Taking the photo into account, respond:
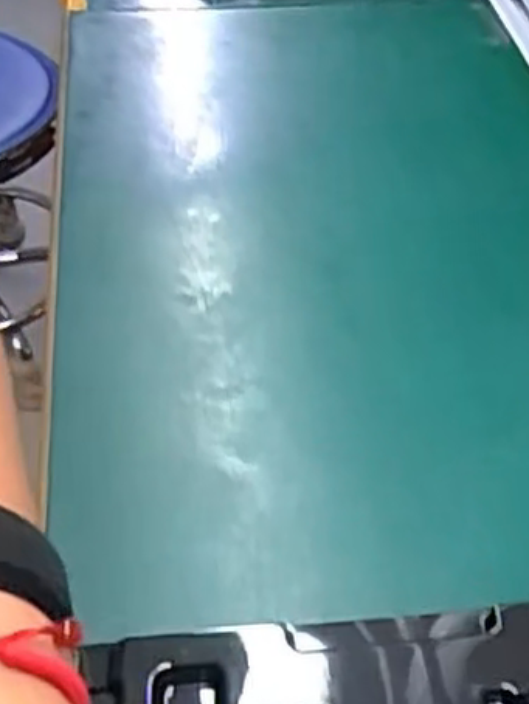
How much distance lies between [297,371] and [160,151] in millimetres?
173

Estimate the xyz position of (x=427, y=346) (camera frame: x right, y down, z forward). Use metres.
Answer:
(0.074, -0.003, 0.439)

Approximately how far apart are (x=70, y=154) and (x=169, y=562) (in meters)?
0.253

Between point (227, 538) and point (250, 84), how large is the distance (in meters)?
0.331

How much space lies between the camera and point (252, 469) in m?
0.397

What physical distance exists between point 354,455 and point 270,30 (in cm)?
35.0

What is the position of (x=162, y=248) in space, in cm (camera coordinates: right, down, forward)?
(-5.1, -5.2, 47.9)

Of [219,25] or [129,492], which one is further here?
[219,25]

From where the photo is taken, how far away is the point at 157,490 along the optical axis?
0.383 metres

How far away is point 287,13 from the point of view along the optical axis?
2.103ft

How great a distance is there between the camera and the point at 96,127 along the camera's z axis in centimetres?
54.5

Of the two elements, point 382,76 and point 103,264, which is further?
point 382,76

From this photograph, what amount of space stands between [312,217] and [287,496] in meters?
0.163

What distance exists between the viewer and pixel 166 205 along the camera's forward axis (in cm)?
50.3

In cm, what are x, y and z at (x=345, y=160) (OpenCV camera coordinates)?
(4.5, -10.7, 52.9)

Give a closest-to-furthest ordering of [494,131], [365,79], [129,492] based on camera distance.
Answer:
[129,492] → [494,131] → [365,79]

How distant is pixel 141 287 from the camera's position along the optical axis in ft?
1.510

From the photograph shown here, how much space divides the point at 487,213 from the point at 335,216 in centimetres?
7.8

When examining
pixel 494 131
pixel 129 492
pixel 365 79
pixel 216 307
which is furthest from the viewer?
pixel 365 79

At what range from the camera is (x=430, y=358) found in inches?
17.17

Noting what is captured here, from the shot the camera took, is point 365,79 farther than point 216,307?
Yes

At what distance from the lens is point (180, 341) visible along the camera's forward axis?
1.443 feet

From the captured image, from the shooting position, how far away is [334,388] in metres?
0.425
